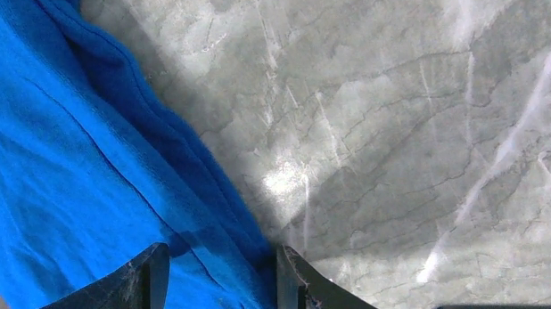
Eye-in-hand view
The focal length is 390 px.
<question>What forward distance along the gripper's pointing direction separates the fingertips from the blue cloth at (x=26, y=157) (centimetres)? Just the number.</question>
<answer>2.4</answer>
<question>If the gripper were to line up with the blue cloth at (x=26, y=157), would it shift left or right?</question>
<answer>left</answer>
